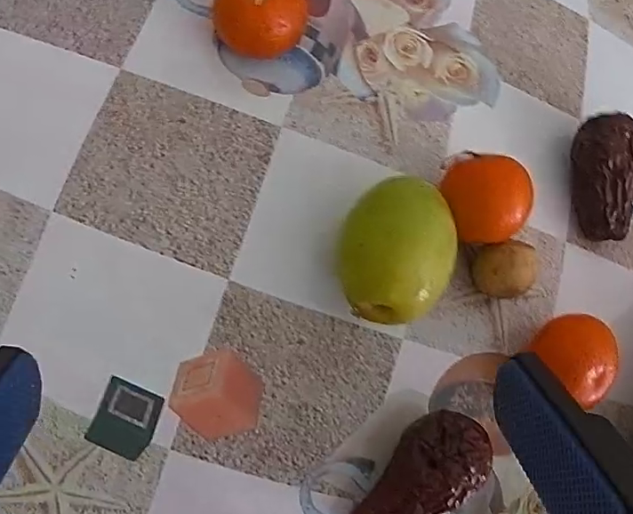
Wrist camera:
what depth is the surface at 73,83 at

Approximately 7.4 inches

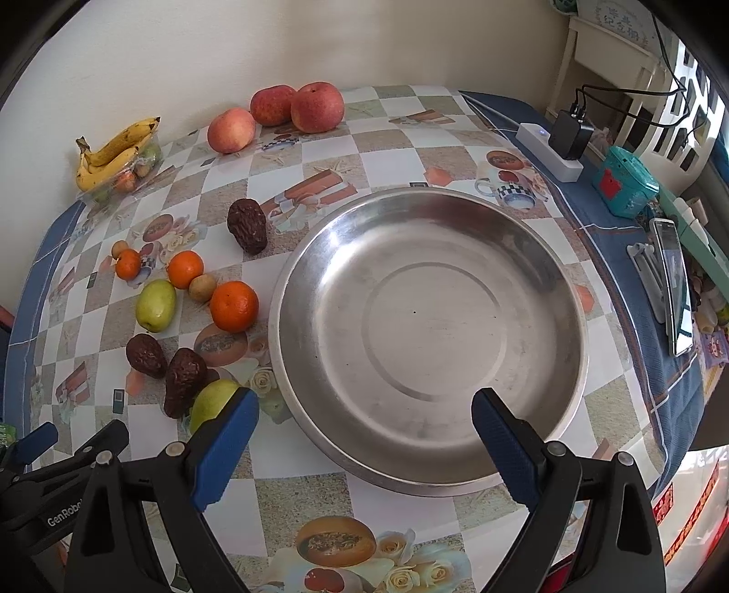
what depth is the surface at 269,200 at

Approximately 10.8 inches

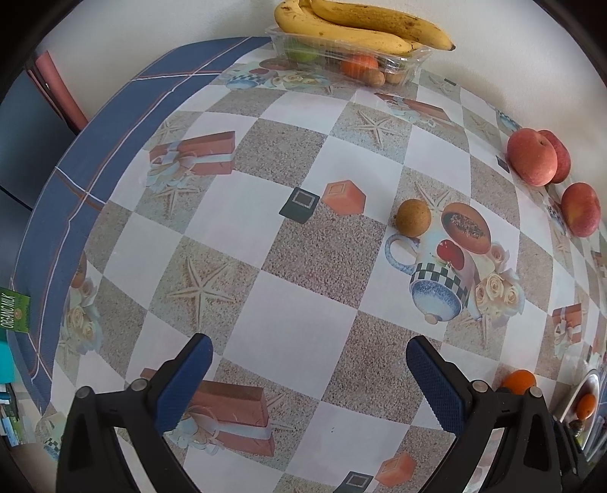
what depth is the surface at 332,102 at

Approximately 7.6 inches

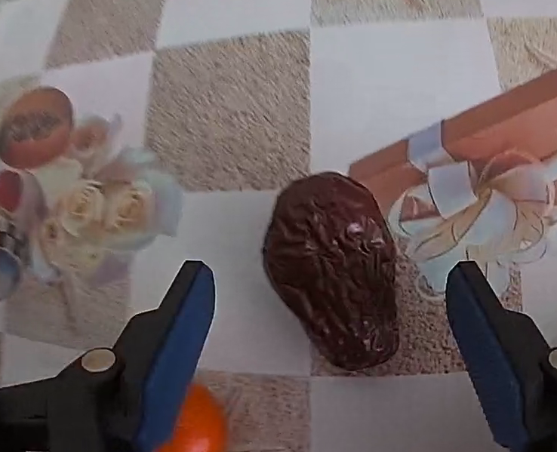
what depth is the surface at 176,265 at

Approximately 6.5 inches

